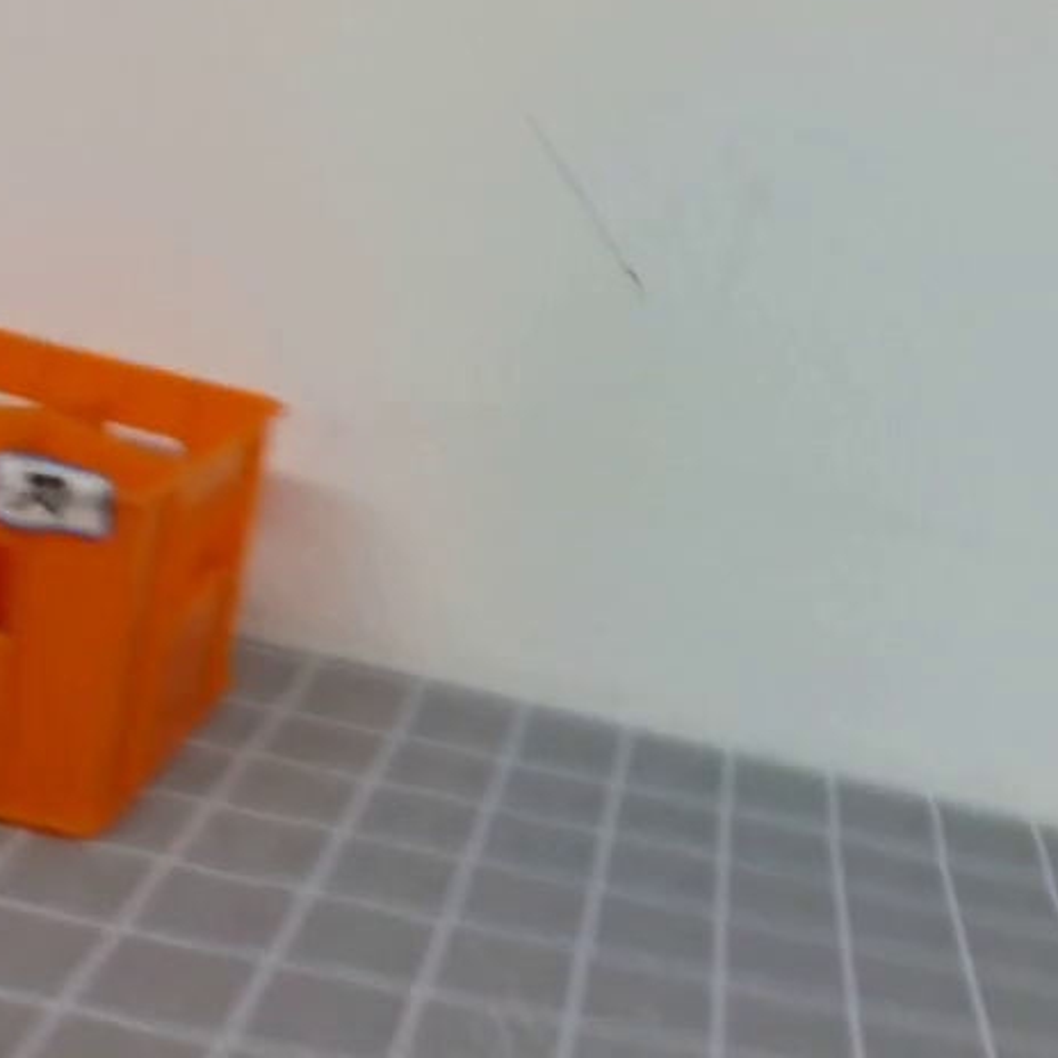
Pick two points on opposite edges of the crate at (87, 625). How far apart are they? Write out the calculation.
Real span ≈ 18.4 cm
Edge pixels: (40, 829), (127, 363)
Span in pixels = √((127 - 40)² + (829 - 363)²) = 474 px
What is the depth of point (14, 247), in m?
0.583
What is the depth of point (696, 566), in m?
0.614
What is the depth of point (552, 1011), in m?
0.450
